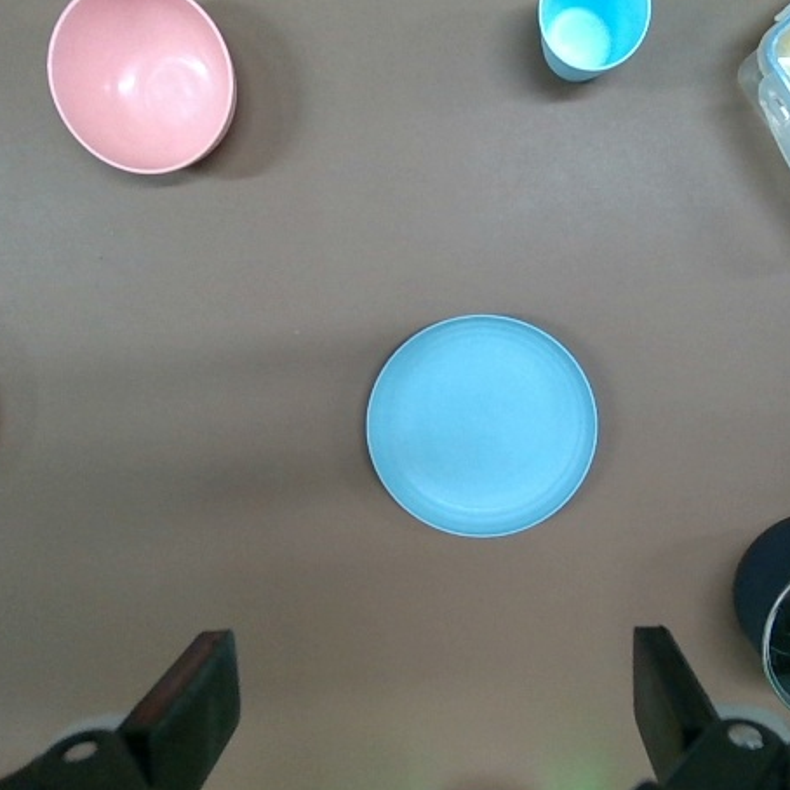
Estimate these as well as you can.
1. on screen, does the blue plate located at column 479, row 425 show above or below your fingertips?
above
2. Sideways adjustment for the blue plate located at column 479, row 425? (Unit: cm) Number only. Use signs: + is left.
-1.2
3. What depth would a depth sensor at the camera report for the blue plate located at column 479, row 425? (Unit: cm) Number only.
60.1
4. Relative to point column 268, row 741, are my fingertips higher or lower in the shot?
higher
